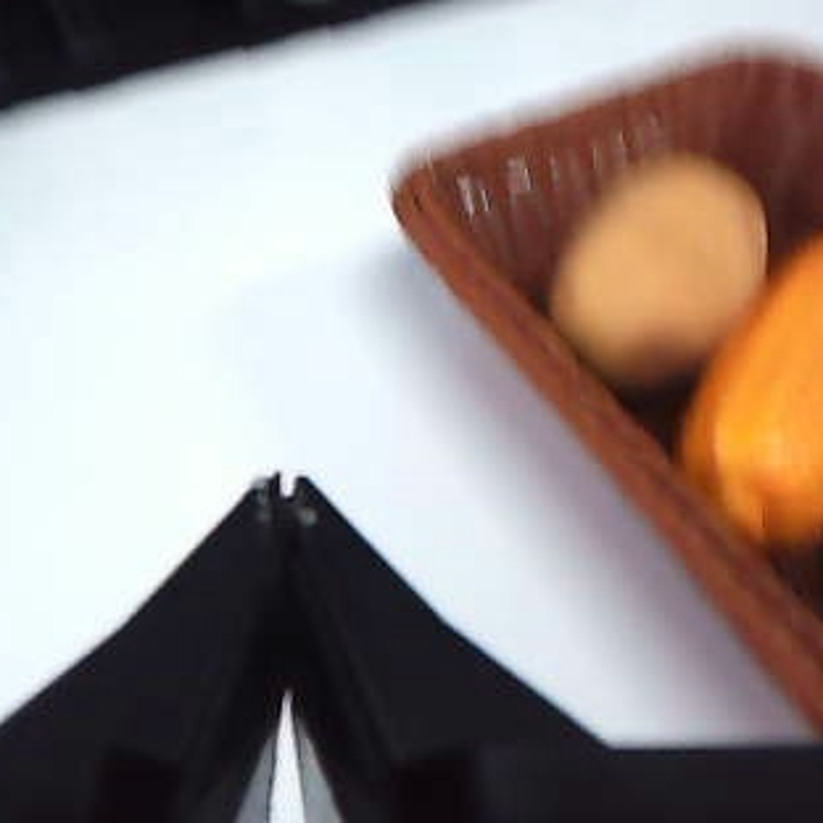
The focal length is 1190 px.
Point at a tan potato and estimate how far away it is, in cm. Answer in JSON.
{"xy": [666, 262], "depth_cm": 36.9}
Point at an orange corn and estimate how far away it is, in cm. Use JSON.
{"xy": [782, 407], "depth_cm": 34.5}
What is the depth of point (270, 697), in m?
0.113
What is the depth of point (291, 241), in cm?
51.4
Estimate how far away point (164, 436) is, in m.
0.433
